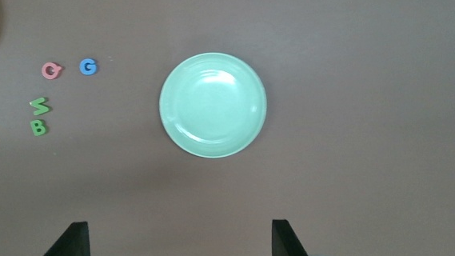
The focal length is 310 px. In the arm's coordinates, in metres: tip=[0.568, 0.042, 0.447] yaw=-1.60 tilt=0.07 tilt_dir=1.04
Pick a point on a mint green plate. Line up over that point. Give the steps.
Mint green plate: pixel (212, 96)
Where the gripper would land: (206, 124)
Gap right in the picture ≈ 0.011 m
Gap up in the picture ≈ 0.054 m
Picture right, in the arm's axes = (cos(yaw), sin(yaw)) = (cos(-1.60), sin(-1.60)) = (-0.029, -1.000)
Picture up, in the arm's axes = (-sin(yaw), cos(yaw)) = (1.000, -0.029)
Move = gap right × picture right + gap up × picture up = 0.011 × (-0.029, -1.000) + 0.054 × (1.000, -0.029) = (0.054, -0.013) m
New position = tip + move = (0.568, 0.042) + (0.054, -0.013) = (0.622, 0.029) m
Distance to move = √(0.054² + (-0.013)²) = 0.056 m
Lined up to begin with (within 0.02 m)? 0.056 ≥ 0.02, so no
